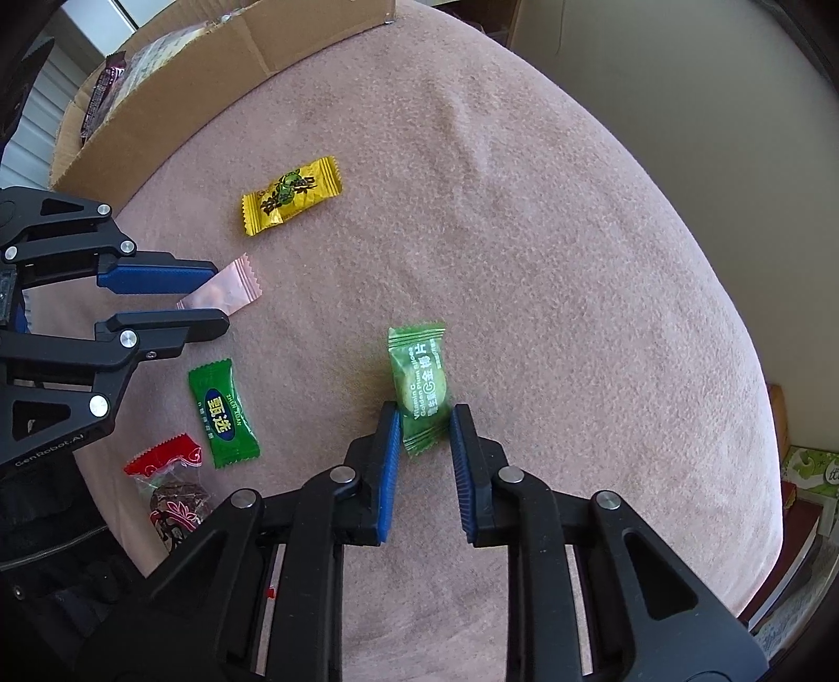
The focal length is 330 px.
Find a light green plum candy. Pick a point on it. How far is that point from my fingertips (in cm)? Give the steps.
Where the fingertips would meet: at (422, 425), depth ≈ 12.9 cm
Light green plum candy: at (422, 391), depth ≈ 11.2 cm
Ahead = object depth - fingertip depth = 11.2 - 12.9 = -1.7 cm
Right of the fingertips ≈ 0.0 cm
Down from the fingertips ≈ -1.7 cm
Distance = √(ahead² + right² + down²) = √((-1.7)² + 0.0² + (-1.7)²) = 2.4 cm
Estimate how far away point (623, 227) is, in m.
0.131
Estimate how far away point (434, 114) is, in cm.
13.6
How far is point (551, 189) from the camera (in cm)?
13.2
